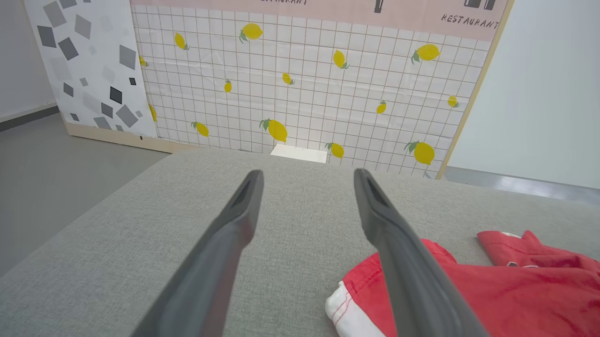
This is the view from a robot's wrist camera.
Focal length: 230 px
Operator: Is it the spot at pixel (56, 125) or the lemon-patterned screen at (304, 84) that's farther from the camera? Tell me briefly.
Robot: The spot at pixel (56, 125).
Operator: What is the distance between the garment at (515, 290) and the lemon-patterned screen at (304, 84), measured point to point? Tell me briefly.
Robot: Around 0.772 meters.
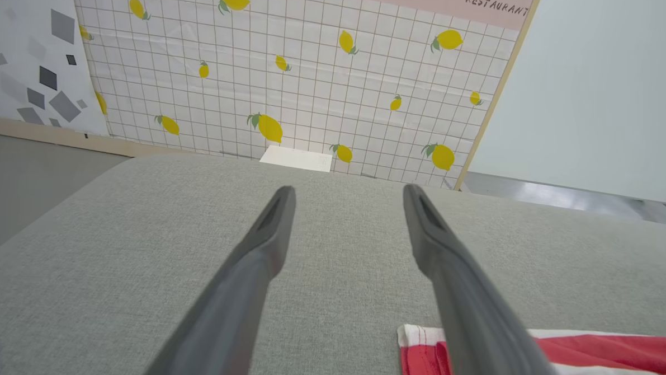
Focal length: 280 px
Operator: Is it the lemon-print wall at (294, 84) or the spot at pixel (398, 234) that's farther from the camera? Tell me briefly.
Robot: The lemon-print wall at (294, 84).
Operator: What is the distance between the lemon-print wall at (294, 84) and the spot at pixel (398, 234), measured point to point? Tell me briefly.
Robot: Around 0.644 meters.
